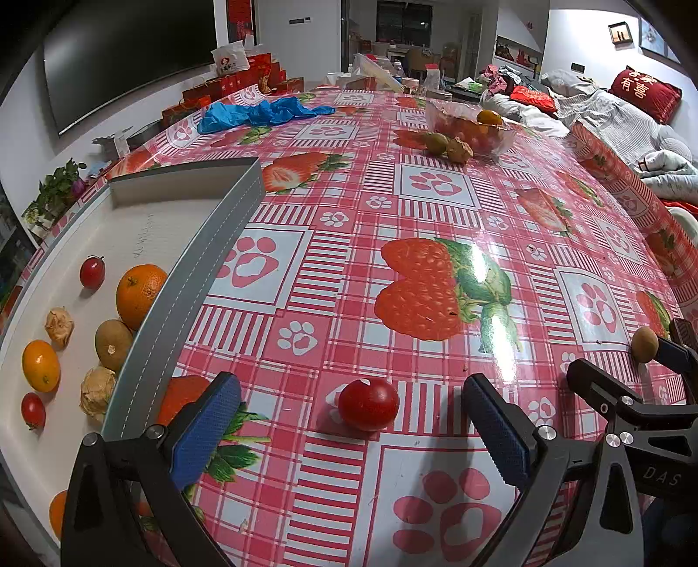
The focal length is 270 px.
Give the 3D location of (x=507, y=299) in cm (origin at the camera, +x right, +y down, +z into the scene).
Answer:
(9.4, 0.1, 14.4)

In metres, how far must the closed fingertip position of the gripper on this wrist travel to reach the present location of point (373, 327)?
0.023

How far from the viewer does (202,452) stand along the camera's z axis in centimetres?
6.9

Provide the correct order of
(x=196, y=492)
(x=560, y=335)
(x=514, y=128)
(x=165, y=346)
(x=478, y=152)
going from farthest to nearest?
(x=514, y=128)
(x=478, y=152)
(x=560, y=335)
(x=165, y=346)
(x=196, y=492)

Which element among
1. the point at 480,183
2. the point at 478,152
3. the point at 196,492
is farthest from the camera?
the point at 478,152

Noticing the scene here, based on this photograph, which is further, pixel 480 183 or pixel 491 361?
pixel 480 183

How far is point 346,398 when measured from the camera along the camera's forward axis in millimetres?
97

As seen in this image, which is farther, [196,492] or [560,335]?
[560,335]

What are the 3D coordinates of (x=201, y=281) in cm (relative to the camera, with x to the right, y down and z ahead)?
(-8.5, -0.9, 13.5)

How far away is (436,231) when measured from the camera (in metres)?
0.179

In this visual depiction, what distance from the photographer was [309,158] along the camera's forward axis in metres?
0.250

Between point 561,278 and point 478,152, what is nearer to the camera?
point 561,278

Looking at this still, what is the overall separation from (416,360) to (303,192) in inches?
6.39

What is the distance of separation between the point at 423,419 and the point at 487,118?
14.53 inches

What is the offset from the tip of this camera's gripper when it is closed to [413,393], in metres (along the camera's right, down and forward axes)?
(0.028, 0.007, -0.018)

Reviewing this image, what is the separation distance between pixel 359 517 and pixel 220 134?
18.82 inches

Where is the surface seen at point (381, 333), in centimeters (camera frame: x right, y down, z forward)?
(1.5, 1.7, 13.1)

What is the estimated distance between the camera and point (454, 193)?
0.212m

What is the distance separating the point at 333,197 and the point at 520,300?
15.5 centimetres

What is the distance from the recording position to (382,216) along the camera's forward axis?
0.188 metres

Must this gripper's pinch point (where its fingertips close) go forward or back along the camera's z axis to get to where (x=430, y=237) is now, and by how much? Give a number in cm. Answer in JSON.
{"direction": "forward", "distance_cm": 4.4}

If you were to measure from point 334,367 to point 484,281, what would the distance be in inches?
4.08

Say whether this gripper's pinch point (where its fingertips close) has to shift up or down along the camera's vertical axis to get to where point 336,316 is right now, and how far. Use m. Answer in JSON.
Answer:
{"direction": "up", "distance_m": 0.025}

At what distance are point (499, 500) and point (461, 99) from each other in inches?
34.48

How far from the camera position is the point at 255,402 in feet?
0.356

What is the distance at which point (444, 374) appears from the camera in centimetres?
11.8

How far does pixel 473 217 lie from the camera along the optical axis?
192 millimetres
